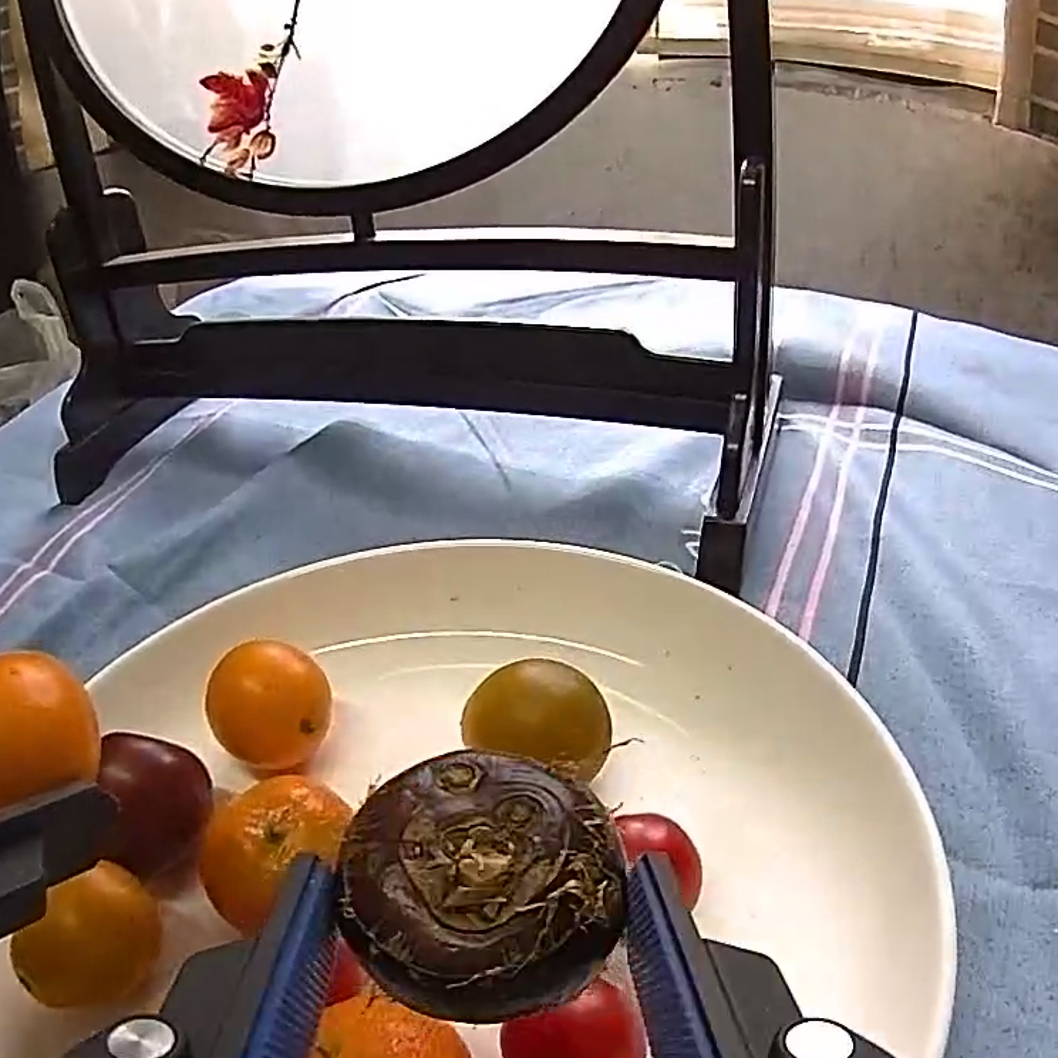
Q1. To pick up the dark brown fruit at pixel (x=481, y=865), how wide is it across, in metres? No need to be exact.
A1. 0.04 m

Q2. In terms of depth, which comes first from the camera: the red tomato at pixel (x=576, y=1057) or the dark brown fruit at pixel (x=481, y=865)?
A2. the dark brown fruit

